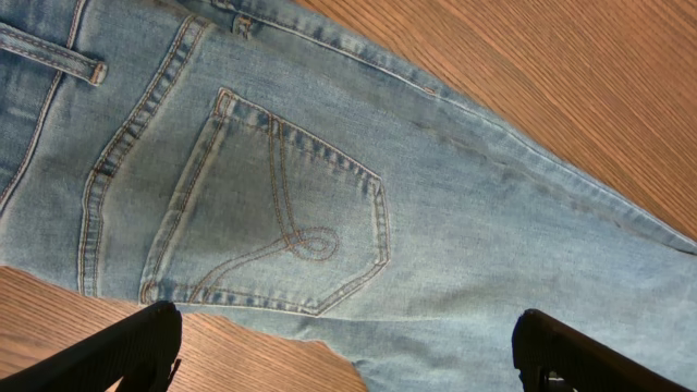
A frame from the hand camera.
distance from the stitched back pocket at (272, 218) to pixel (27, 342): 19.5cm
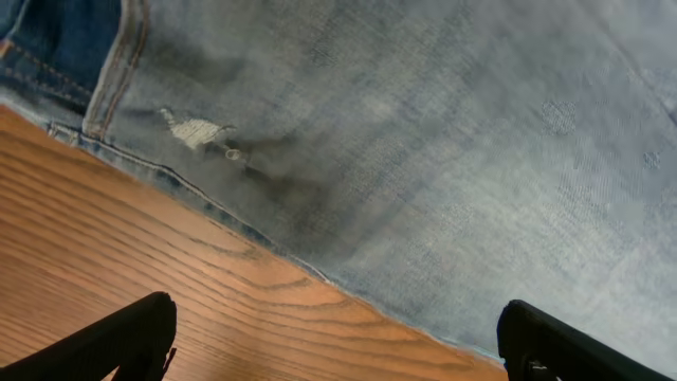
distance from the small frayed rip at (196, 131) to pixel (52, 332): 16.7cm
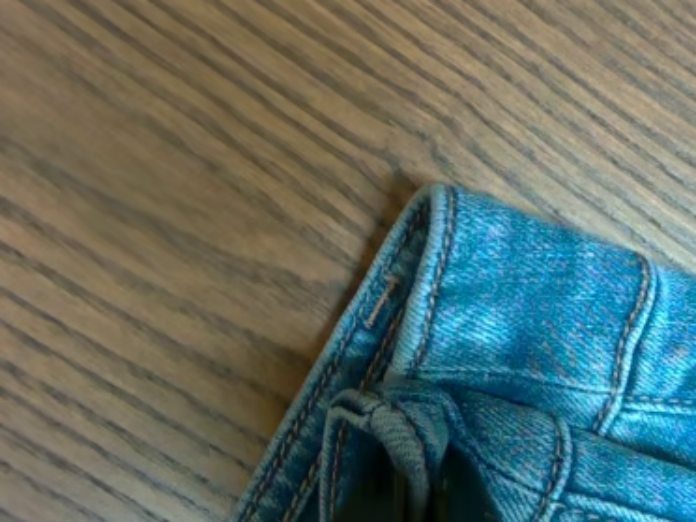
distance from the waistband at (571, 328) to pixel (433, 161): 3.9cm
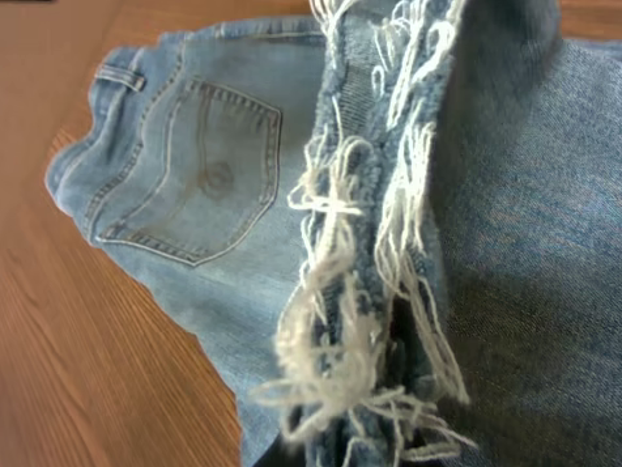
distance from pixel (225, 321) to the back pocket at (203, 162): 11.3cm
